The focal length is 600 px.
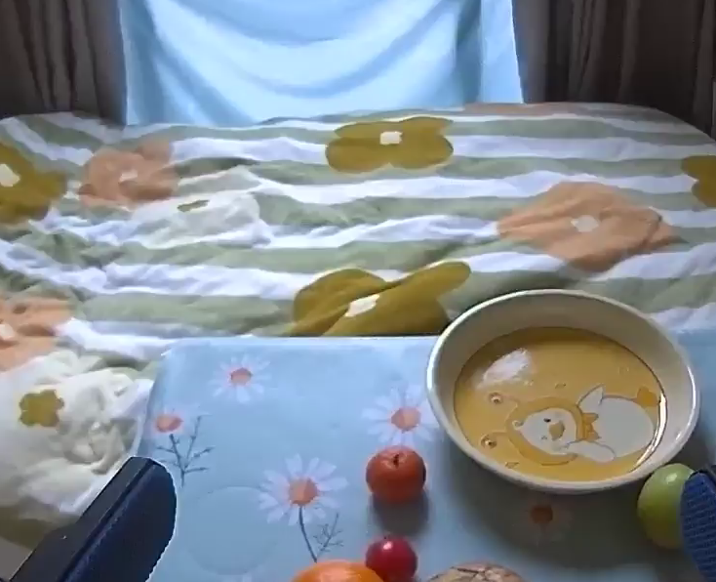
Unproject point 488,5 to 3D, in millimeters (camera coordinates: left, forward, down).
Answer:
(-342, 1504, -791)

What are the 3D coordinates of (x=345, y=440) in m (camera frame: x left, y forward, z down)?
(0.010, 0.432, 0.109)

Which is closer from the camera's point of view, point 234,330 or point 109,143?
point 234,330

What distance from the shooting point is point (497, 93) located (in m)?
1.660

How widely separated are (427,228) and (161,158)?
653 millimetres

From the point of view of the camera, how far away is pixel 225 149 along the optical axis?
124.3cm

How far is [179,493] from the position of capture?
40.6cm

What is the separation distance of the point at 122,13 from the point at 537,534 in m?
1.675

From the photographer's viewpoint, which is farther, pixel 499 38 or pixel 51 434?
pixel 499 38

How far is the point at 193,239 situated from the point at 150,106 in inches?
32.58

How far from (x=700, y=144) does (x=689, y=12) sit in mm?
431

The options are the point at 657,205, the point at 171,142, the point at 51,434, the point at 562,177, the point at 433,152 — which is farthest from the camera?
the point at 171,142

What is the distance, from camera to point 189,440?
0.444 metres

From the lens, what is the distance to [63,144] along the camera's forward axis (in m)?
1.352

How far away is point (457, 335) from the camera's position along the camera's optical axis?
0.467 m

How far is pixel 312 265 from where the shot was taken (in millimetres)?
951

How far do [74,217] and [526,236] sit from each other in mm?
882

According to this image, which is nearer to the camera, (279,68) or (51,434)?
(51,434)

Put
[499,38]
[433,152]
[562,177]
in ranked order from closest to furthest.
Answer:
1. [562,177]
2. [433,152]
3. [499,38]

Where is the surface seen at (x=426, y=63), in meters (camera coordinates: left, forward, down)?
(-0.183, 1.605, -0.639)

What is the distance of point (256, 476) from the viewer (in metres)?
0.413

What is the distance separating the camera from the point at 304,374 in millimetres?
493

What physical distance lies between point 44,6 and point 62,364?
1051 mm
